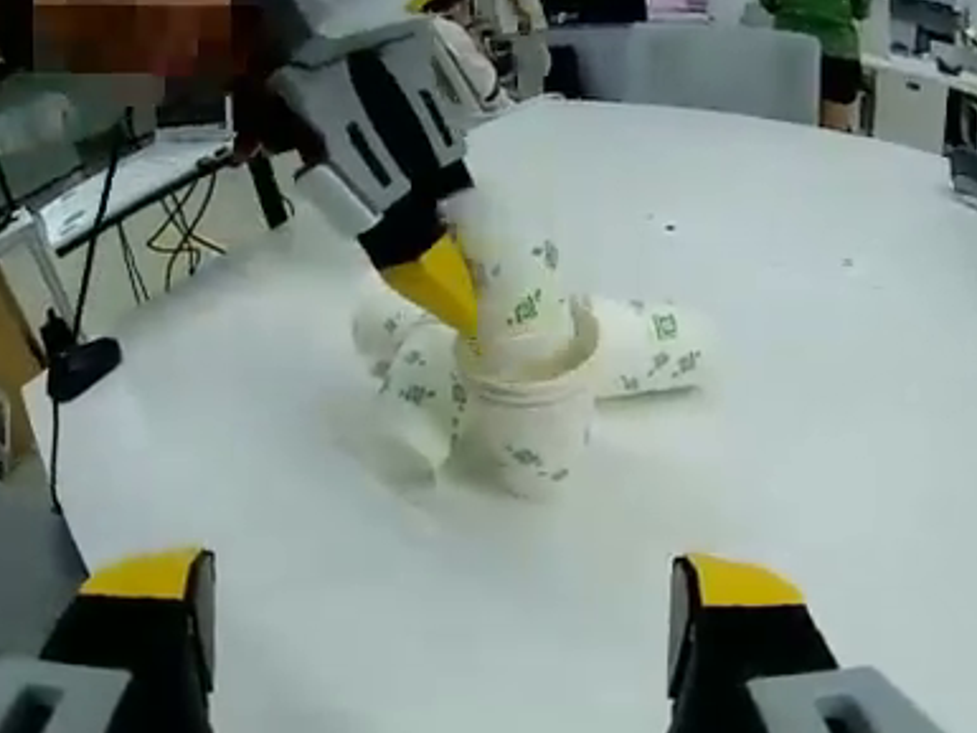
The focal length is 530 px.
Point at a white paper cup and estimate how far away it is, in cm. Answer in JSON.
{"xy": [529, 429], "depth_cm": 26.0}
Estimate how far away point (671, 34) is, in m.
0.98
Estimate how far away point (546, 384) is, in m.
0.24
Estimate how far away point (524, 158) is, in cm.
83.8
